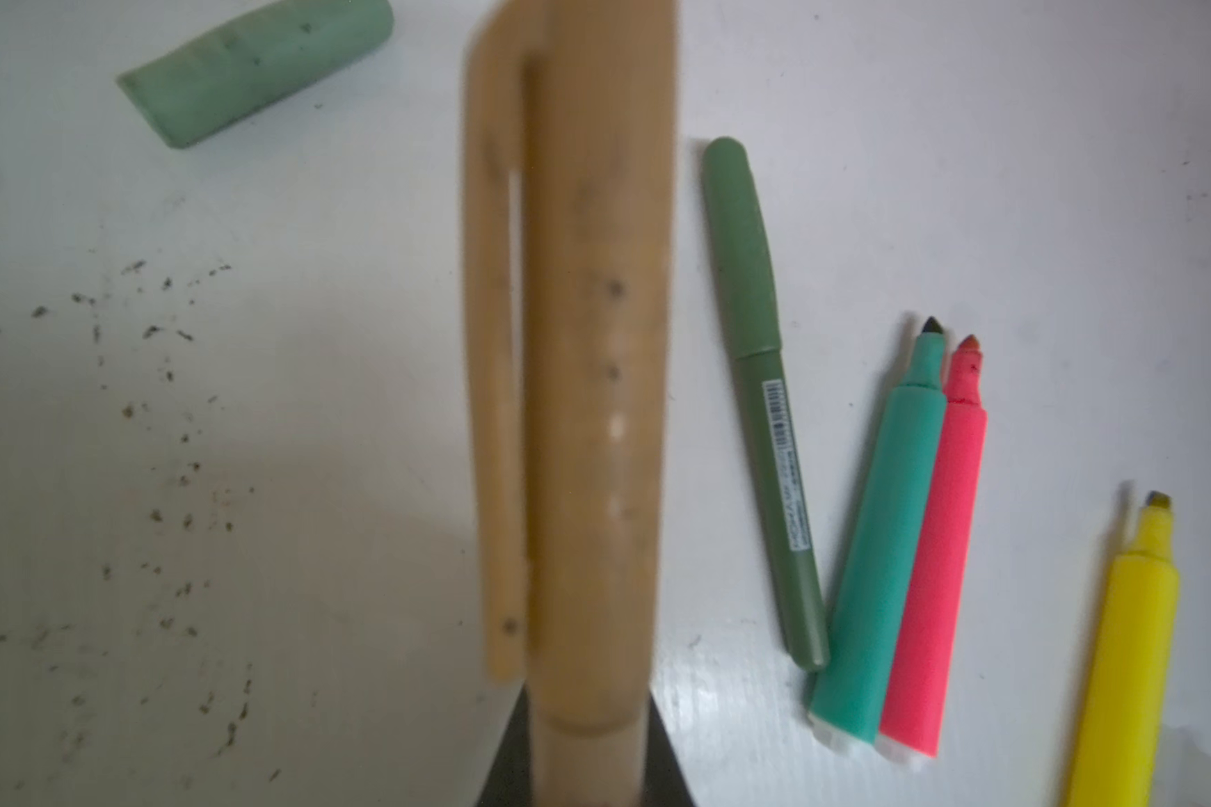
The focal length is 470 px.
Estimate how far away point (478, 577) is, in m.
0.11
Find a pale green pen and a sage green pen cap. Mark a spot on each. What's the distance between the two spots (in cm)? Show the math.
Pale green pen: at (876, 575), depth ~ 12.9 cm
Sage green pen cap: at (742, 259), depth ~ 12.9 cm
Offset in the image plane ~ 9.0 cm
Depth offset = 12.9 - 12.9 = 0.0 cm
Distance = sqrt(offset in the image plane**2 + depth offset**2) = sqrt(9.0**2 + 0.0**2) = 9.0 cm
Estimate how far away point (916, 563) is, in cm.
13.5
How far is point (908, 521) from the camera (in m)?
0.13
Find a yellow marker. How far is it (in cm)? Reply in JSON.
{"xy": [1127, 685], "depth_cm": 14.9}
